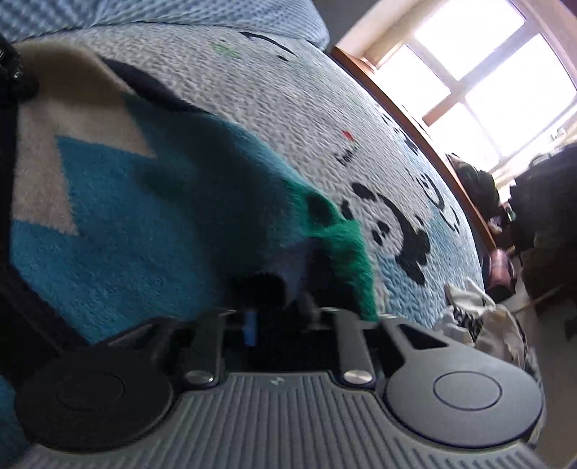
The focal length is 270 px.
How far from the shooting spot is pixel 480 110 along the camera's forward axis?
5.170 ft

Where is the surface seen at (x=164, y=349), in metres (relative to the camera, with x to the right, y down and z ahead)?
(-0.033, 0.032, 0.068)

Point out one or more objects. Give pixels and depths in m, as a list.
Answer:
- panda blanket [397,231]: 0.371 m

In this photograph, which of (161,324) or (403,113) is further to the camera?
(403,113)

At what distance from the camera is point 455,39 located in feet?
4.39

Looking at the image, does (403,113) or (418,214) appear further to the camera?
(403,113)

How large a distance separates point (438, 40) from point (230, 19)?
199.5 cm

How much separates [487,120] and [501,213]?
0.82 m

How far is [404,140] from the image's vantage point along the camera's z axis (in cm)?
75.4

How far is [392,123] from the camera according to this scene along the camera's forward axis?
2.620 ft

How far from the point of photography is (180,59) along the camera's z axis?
11.62 inches

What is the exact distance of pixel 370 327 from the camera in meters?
0.08

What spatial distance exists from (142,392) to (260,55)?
575 mm

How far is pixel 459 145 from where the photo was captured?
182.6 centimetres

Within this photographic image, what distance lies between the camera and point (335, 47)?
4.010 feet

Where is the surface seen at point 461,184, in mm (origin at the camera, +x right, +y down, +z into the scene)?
(1122, -325, 1372)

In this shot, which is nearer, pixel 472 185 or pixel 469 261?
pixel 469 261

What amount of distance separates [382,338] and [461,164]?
73.53 inches
